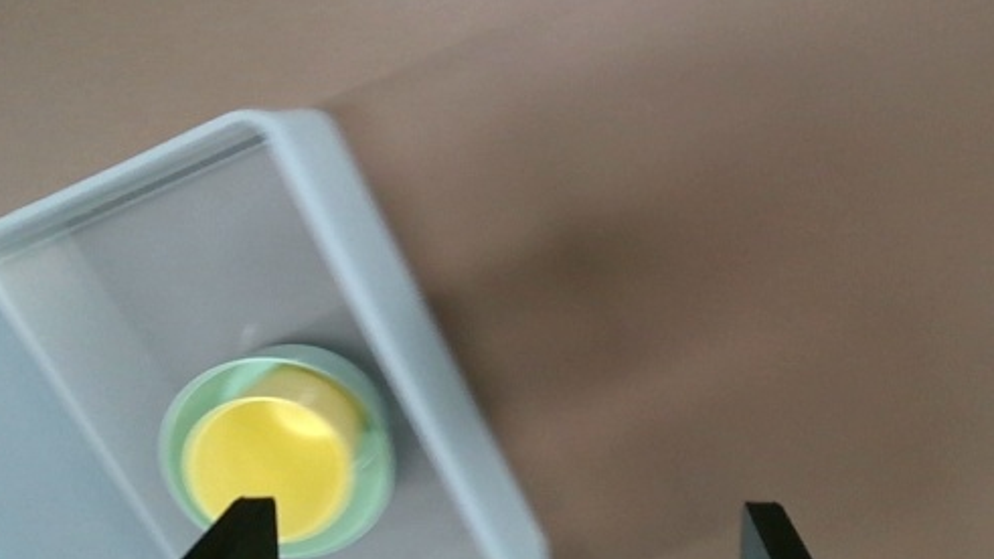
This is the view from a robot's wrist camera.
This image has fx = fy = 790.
Find the true width of the cup.
A) 117 mm
B) 190 mm
C) 45 mm
D) 73 mm
=> A
Estimate the bowl's real width, not how big it looks in the image.
A) 119 mm
B) 254 mm
=> A
Please give distance of the cup at column 270, row 464 from the bowl at column 377, row 448.
A) 102 mm
B) 60 mm
C) 175 mm
D) 299 mm
=> B
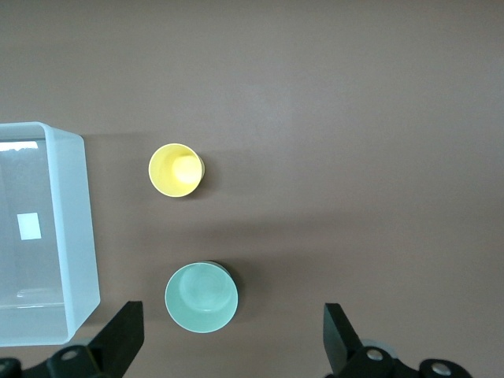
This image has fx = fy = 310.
Please give distance of the cup at column 176, row 169 from the bowl at column 201, row 298.
A) 491 mm
B) 230 mm
=> B
